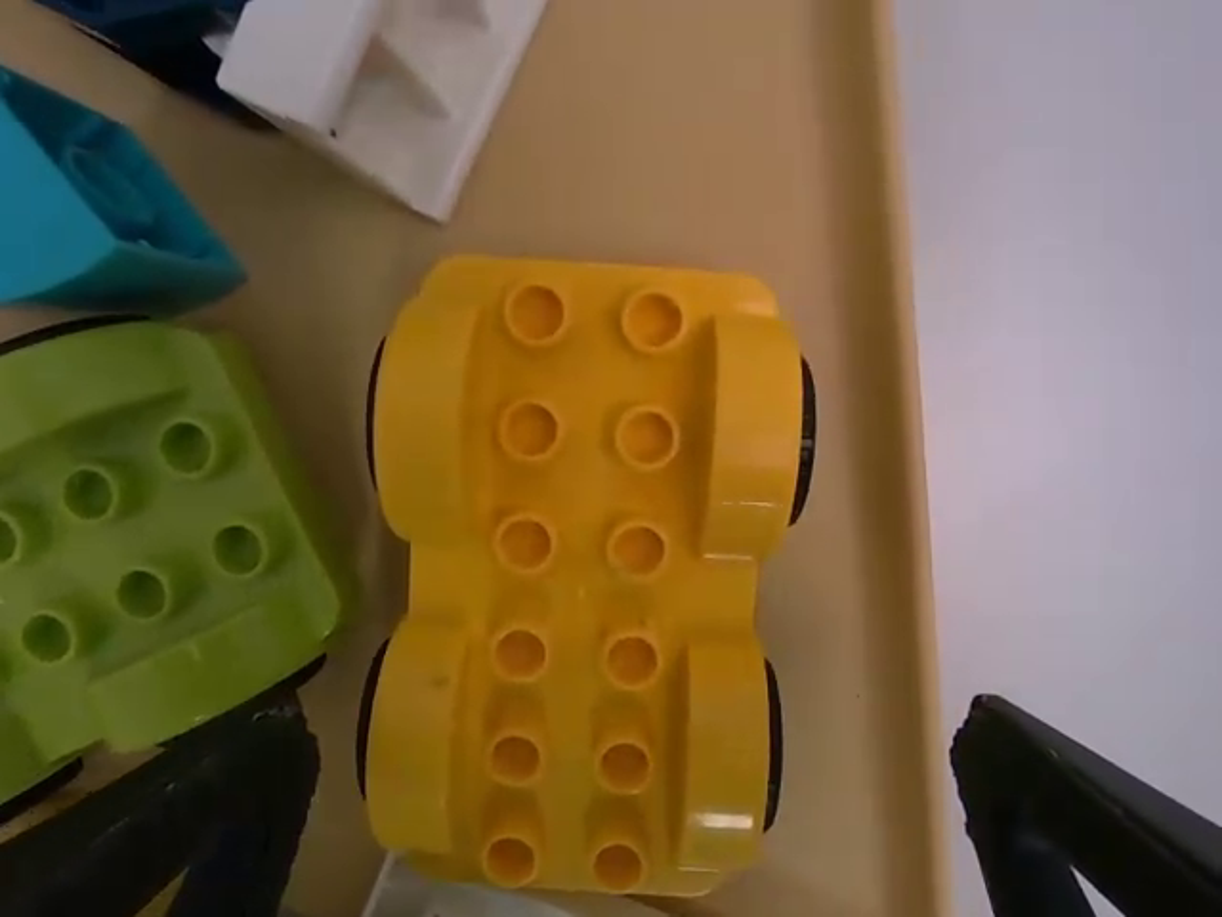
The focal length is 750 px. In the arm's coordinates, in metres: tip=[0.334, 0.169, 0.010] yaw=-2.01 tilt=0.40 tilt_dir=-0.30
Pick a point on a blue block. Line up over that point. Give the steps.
Blue block: at (100, 234)
Going straight down, the gripper lands at: (637, 693)
Offset right in the image ≈ -0.067 m
Offset up in the image ≈ 0.065 m
Image right, in the arm's axes = (cos(yaw), sin(yaw)) = (cos(-2.01), sin(-2.01)) = (-0.425, -0.905)
Image up, in the arm's axes = (-sin(yaw), cos(yaw)) = (0.905, -0.425)
Move = offset right × image right + offset up × image up = -0.067 × (-0.425, -0.905) + 0.065 × (0.905, -0.425) = (0.087, 0.033) m
Goal = tip + move = (0.334, 0.169) + (0.087, 0.033) = (0.421, 0.202) m
Distance to move = √(0.087² + 0.033²) = 0.093 m
Already lined up (within 0.02 m)? 0.093 ≥ 0.02, so no
